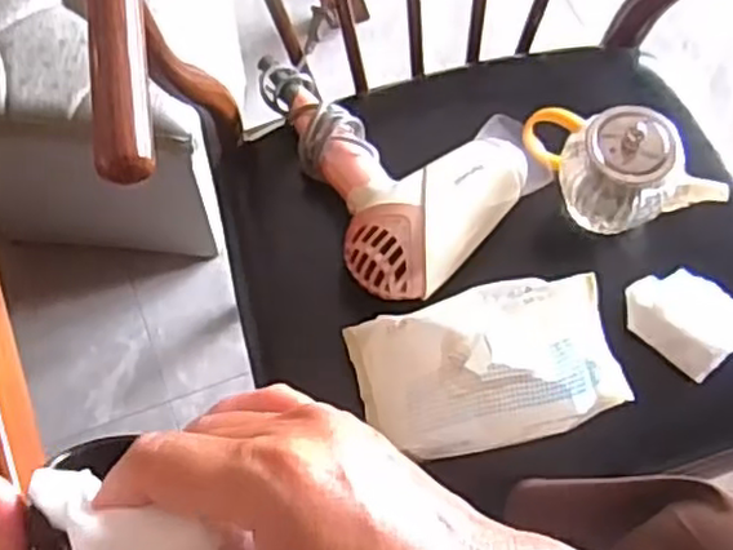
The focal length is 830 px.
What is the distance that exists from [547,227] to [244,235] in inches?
11.58

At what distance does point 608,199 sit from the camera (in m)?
0.624

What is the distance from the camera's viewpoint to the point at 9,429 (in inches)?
14.48

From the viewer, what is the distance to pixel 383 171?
0.655m

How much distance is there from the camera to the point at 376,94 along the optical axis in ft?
2.525

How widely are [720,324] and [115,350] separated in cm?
76.1

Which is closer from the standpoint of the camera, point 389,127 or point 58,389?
point 389,127

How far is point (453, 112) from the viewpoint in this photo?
73.2cm

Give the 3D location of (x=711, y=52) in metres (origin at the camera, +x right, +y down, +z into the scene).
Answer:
(0.555, -0.358, 1.349)

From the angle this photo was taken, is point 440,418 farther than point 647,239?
No

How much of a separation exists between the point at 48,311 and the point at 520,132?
0.722m

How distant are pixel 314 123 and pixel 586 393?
290 millimetres

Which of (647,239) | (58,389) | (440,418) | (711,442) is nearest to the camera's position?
(440,418)

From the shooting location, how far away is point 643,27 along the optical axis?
30.33 inches

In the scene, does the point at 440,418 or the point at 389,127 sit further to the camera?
the point at 389,127

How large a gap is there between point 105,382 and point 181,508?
2.914 ft

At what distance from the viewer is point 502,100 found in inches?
29.31

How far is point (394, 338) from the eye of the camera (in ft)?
1.941

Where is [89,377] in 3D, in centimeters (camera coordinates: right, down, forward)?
(-36.2, 13.4, 107.7)

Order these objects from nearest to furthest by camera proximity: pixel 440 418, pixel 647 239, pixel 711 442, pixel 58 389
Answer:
pixel 440 418, pixel 711 442, pixel 647 239, pixel 58 389

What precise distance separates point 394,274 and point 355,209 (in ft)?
0.225

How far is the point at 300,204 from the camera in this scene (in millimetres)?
711

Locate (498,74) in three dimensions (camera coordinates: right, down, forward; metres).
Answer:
(0.124, -0.189, 0.784)
